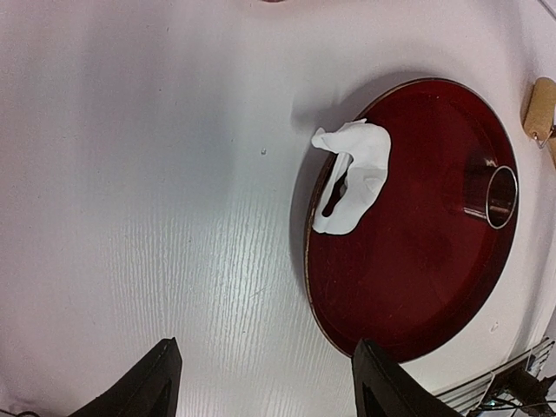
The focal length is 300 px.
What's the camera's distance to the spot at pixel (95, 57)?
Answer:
181 mm
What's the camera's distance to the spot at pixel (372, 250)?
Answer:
264 mm
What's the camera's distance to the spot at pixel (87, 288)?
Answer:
210 mm
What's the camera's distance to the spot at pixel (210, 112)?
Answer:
211 mm
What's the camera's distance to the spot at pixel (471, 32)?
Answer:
258 mm
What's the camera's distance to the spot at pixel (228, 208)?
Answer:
228 mm
